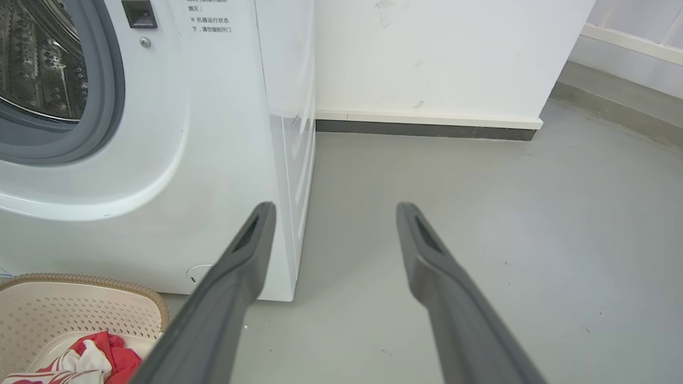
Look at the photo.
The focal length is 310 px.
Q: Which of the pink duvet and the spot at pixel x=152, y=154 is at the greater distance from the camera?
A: No pink duvet in view.
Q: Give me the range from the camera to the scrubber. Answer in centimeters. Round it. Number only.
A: Not visible.
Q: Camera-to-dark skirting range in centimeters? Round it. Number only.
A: 95
